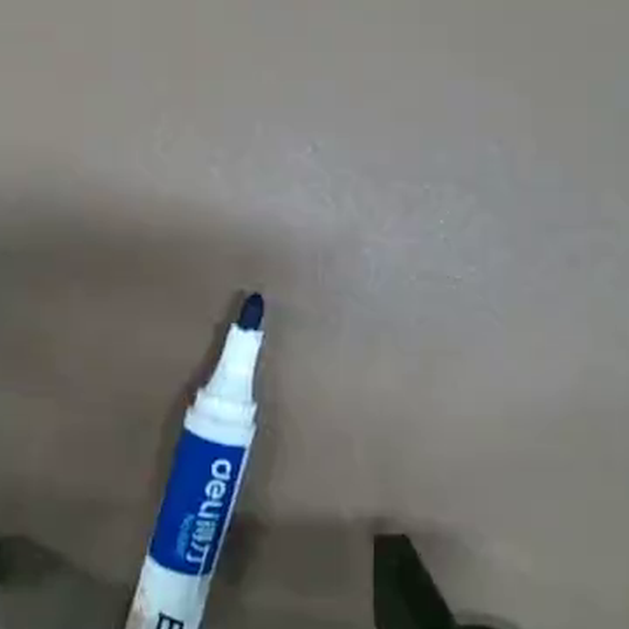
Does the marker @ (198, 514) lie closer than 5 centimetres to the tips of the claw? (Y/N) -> Y
